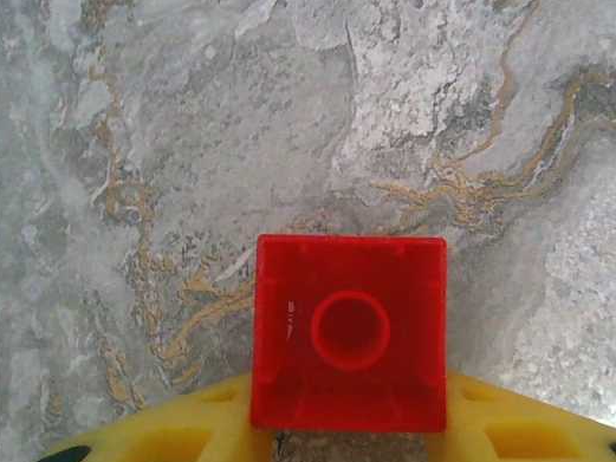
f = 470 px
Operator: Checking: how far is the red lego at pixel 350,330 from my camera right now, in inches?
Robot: It's roughly 2.8 inches from the lens.
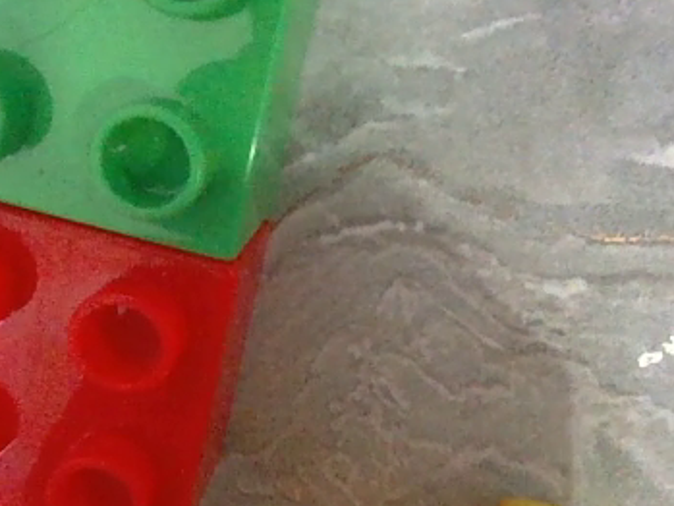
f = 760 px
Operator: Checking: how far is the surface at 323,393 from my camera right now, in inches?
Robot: It's roughly 3.5 inches from the lens.
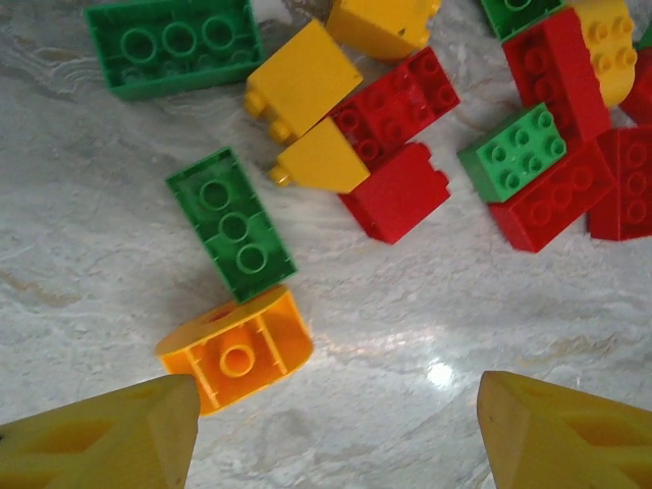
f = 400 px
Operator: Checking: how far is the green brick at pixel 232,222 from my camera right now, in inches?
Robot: It's roughly 7.1 inches from the lens.
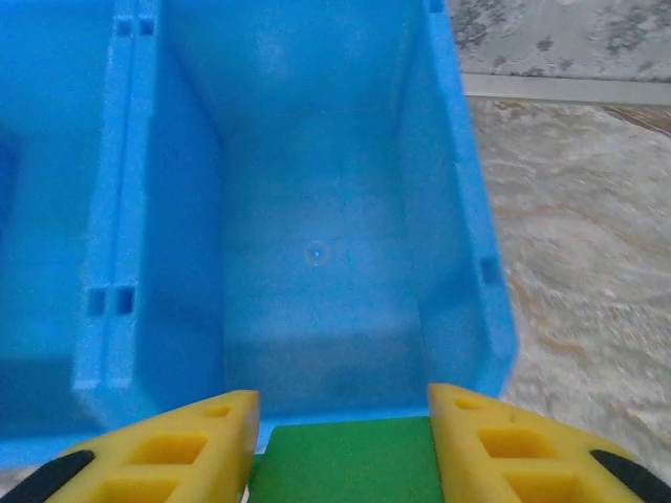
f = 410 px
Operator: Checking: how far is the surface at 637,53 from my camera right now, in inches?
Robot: It's roughly 12.3 inches from the lens.
